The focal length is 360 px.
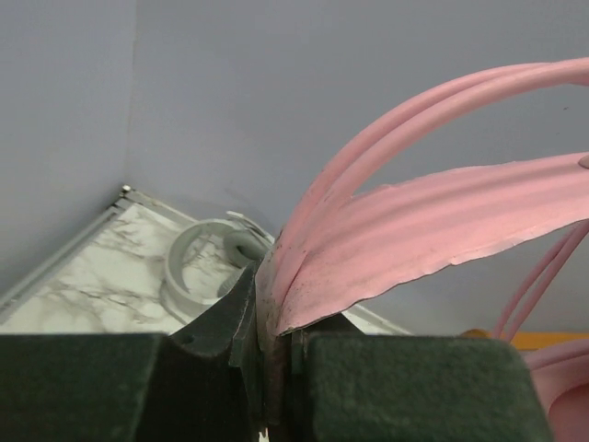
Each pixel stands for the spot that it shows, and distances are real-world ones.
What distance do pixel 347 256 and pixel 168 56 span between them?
1.881ft

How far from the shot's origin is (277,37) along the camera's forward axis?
1.594 ft

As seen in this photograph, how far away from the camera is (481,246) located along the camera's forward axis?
81 mm

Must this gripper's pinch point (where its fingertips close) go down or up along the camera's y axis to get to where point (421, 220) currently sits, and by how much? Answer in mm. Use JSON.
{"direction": "up", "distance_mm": 20}

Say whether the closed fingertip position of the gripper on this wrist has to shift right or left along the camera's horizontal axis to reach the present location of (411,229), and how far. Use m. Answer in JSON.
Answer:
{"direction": "right", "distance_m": 0.036}

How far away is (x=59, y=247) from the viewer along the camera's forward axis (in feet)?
1.995

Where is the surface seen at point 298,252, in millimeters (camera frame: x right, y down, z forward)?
(0, 7, 96)

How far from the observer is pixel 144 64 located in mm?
573

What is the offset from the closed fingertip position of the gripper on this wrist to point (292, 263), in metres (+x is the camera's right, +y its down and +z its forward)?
(0.005, -0.009, -0.053)

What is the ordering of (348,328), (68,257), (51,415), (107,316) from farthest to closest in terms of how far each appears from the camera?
(68,257) → (107,316) → (348,328) → (51,415)

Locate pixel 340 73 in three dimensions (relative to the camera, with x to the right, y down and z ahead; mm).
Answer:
(59, -207, 488)

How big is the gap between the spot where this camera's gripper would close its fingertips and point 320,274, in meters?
0.059

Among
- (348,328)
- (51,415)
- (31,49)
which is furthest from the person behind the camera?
(31,49)

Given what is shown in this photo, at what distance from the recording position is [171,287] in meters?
0.586

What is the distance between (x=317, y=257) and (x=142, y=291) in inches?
22.49

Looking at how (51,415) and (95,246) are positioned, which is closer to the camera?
(51,415)

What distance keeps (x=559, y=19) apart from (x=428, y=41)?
0.131 m

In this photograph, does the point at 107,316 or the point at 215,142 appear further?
the point at 215,142

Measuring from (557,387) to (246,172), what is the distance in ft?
1.794

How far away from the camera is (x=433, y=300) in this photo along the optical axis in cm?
68.8

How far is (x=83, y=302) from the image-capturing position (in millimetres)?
543

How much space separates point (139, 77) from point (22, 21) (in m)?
0.227

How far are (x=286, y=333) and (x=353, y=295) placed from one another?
1.8 cm

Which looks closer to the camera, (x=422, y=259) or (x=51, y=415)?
(x=51, y=415)

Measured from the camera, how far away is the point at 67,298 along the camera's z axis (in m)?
0.538

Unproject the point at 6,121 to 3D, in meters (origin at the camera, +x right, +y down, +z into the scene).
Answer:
(-0.332, -0.119, 0.407)

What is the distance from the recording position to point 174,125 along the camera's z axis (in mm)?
628
